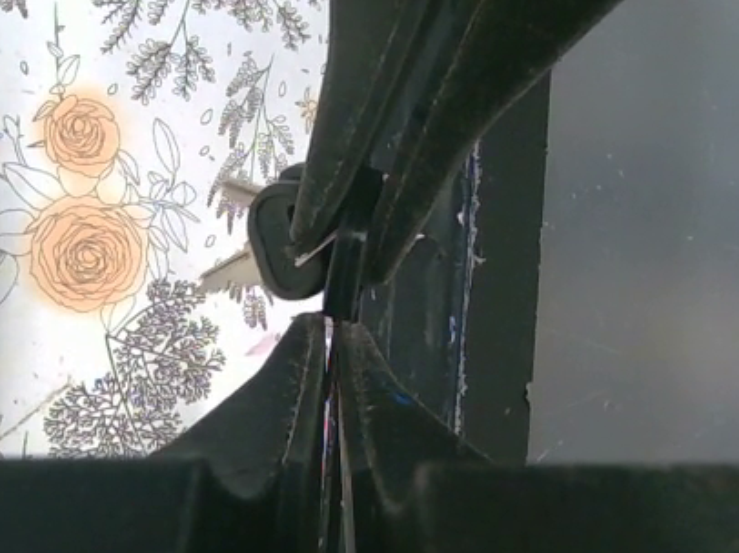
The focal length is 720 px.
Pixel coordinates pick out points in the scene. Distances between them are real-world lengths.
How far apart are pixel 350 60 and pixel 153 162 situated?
187 mm

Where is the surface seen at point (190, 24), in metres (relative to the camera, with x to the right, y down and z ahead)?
(-0.068, -0.095, 0.263)

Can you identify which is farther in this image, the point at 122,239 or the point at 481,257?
the point at 481,257

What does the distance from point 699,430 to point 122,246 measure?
0.423 m

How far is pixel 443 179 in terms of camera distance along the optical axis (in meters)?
0.096

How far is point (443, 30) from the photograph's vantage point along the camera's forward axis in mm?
81

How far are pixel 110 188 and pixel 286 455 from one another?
0.190 m

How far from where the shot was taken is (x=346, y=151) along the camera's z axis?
3.82 inches

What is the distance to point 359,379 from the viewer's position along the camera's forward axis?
0.109 metres

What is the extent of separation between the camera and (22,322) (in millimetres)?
230

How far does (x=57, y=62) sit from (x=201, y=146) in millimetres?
58

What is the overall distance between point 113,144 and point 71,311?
60 mm

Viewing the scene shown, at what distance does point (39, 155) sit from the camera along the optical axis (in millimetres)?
232

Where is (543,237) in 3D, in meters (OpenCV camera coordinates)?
(0.095, -0.022, 0.394)

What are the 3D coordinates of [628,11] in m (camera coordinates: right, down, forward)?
(0.161, -0.165, 0.443)

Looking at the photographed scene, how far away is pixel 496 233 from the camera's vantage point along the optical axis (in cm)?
36.8

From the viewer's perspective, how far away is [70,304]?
240 millimetres

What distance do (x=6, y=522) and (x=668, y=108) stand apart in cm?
50.4

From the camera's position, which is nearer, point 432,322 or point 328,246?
point 328,246

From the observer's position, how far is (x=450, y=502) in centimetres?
4.1

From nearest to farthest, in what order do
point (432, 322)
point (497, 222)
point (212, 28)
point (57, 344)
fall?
point (57, 344) < point (212, 28) < point (432, 322) < point (497, 222)

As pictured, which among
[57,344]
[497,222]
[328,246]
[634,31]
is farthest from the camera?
[634,31]

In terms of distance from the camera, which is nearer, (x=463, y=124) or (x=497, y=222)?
(x=463, y=124)
